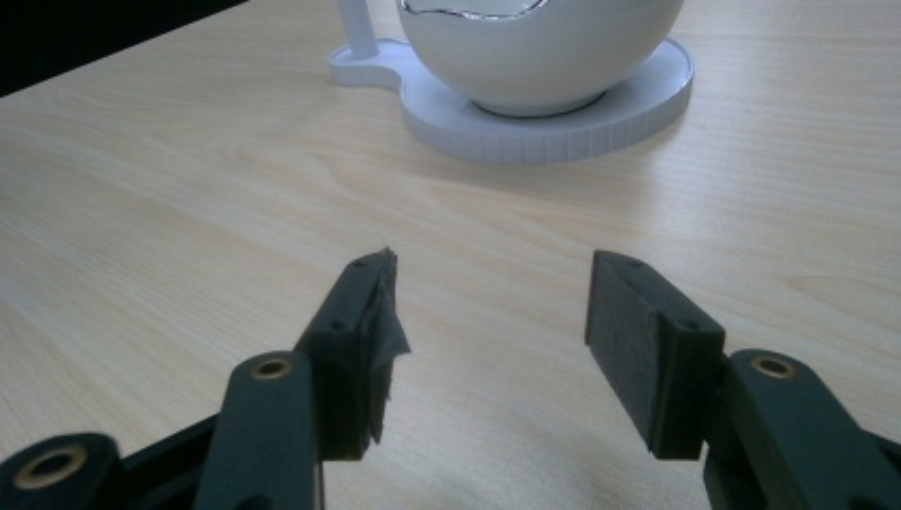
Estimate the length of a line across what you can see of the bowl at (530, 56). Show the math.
True size ~ 10.2 cm
Opposite edges: (419, 58), (647, 58)
Size in the image = 647 - 419 = 228 px
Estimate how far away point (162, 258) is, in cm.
21.4
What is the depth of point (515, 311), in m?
0.16
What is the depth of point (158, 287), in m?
0.20
